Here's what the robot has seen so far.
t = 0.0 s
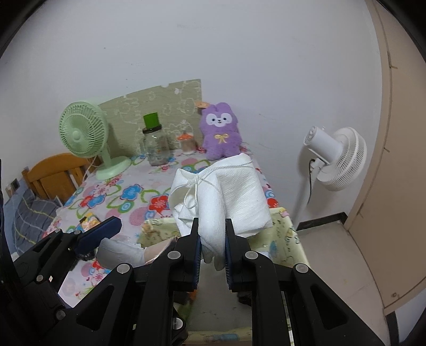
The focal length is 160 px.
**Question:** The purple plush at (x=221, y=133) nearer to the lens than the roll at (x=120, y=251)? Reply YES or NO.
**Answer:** NO

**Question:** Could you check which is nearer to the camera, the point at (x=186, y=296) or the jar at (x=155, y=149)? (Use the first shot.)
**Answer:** the point at (x=186, y=296)

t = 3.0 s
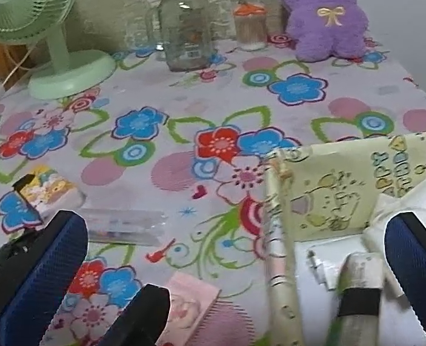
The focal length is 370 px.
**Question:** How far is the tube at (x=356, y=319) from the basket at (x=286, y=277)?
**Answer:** 5.2 centimeters

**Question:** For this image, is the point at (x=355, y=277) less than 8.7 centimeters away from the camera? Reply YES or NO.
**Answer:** NO

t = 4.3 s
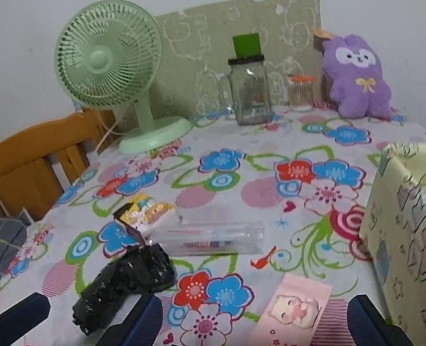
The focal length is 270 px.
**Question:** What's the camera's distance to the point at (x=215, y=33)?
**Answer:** 58.7 centimeters

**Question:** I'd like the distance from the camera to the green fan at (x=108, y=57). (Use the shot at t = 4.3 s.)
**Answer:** 41.6 centimeters

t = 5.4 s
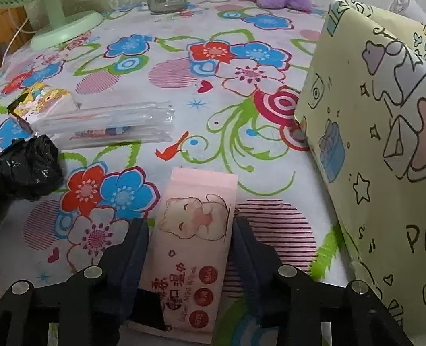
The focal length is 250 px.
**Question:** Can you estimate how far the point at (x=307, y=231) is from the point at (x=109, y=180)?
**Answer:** 12.4 centimeters

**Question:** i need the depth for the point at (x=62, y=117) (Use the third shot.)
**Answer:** 71.9 centimeters

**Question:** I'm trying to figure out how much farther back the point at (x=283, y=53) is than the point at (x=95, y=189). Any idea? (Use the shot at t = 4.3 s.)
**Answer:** 13.9 centimeters

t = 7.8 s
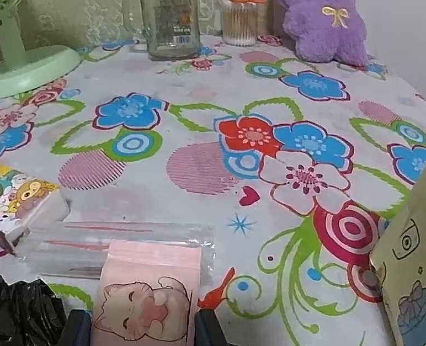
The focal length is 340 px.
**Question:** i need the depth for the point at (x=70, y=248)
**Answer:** 16.3 centimeters

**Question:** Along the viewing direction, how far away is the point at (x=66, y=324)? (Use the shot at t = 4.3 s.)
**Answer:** 20.1 centimeters

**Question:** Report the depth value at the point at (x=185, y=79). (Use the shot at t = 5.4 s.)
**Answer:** 22.3 centimeters

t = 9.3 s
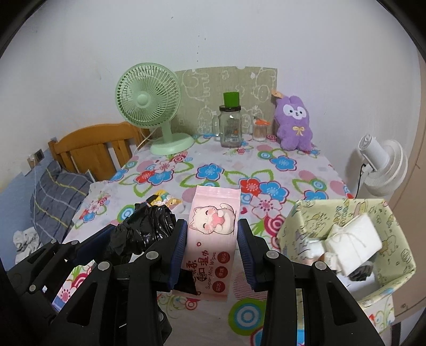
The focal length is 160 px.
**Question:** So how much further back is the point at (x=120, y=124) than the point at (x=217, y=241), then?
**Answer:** 53.8 centimeters

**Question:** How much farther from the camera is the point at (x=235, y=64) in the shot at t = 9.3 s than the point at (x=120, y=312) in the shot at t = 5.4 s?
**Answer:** 42.4 centimeters

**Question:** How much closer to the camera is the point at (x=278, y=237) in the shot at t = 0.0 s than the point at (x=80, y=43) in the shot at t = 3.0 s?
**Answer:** 50.0 centimeters

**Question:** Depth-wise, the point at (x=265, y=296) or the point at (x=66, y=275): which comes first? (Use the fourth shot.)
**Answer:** the point at (x=265, y=296)

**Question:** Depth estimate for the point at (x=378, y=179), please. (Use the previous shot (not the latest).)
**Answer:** 24.7 centimeters

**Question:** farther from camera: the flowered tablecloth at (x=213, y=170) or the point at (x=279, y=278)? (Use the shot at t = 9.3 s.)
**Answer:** the flowered tablecloth at (x=213, y=170)

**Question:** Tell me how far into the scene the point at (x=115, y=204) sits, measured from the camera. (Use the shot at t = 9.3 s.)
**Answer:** 35.8 centimeters

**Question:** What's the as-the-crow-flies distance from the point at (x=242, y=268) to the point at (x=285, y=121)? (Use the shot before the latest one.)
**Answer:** 17.3 centimeters

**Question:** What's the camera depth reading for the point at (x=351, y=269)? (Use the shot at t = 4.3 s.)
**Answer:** 18.7 centimeters

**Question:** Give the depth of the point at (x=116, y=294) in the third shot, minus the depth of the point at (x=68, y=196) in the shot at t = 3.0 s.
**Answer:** -15.1 centimeters

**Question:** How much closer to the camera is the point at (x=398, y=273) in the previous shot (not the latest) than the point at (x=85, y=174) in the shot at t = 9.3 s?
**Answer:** 67.2 centimeters

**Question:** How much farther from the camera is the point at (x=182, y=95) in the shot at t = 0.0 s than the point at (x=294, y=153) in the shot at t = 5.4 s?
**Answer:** 40.4 centimeters

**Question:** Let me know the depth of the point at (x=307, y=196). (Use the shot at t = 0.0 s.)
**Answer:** 68.2 centimeters

